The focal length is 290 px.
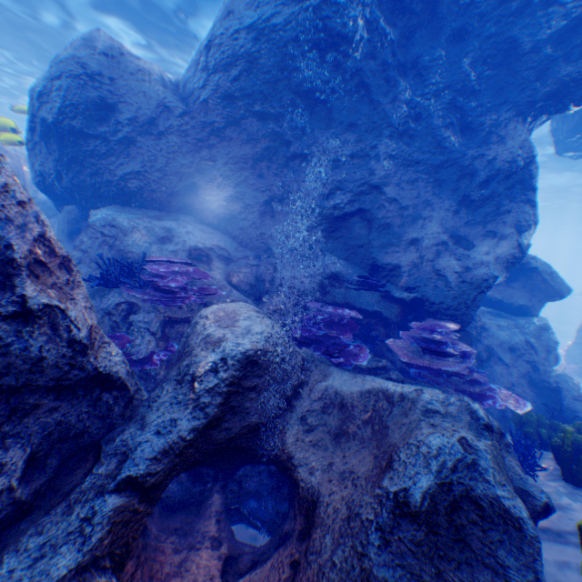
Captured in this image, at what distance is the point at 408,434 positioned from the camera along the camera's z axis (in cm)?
290

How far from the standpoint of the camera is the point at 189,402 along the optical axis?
294cm

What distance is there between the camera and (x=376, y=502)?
8.07 ft

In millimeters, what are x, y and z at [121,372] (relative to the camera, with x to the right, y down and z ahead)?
(-1804, 866, 3096)

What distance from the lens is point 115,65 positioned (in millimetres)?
6176

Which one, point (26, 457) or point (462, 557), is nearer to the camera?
point (462, 557)

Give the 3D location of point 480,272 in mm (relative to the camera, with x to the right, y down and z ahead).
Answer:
(4014, -395, 6160)

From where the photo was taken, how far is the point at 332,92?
253 inches

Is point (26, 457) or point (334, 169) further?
point (334, 169)

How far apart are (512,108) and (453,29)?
2.23 metres

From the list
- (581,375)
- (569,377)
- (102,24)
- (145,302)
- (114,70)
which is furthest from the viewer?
(581,375)

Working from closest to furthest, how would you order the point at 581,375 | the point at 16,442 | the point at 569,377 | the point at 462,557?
the point at 462,557 → the point at 16,442 → the point at 569,377 → the point at 581,375

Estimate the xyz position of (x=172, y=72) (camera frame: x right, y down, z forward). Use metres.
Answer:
(-6.23, -11.48, 15.27)

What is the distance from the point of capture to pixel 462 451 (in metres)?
2.57

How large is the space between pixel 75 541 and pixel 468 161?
902 centimetres

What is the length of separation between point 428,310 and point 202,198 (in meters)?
5.80

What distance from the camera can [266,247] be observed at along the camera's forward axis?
23.1 ft

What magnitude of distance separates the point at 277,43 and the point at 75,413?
709cm

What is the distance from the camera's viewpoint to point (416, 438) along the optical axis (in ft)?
8.90

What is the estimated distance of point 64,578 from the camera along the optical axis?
198 cm

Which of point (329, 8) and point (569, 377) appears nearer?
point (329, 8)

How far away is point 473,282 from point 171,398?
238 inches

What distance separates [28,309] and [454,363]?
5.75m
